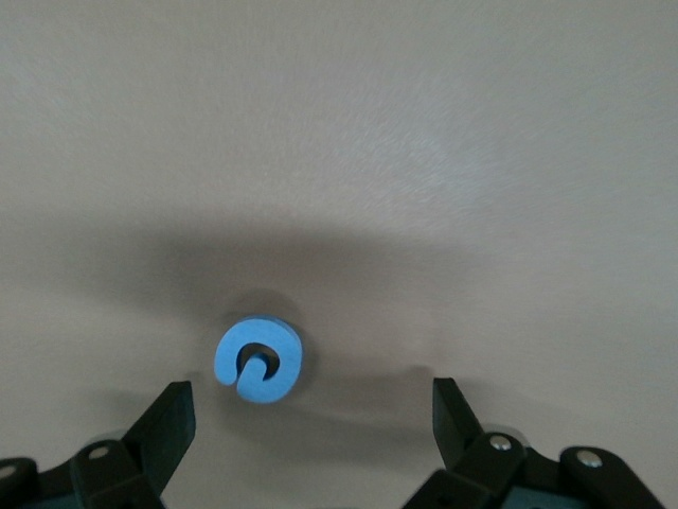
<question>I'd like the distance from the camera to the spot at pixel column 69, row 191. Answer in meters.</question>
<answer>About 0.150 m from the camera.</answer>
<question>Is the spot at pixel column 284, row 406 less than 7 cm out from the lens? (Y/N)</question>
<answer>N</answer>
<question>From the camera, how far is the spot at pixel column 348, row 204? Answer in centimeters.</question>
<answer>Its depth is about 15.2 cm.</answer>
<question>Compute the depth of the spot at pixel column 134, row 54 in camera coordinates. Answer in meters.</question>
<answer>0.147 m.</answer>
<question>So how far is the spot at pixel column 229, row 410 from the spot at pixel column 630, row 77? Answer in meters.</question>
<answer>About 0.196 m.</answer>
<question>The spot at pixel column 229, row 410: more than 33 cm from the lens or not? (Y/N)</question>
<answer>N</answer>
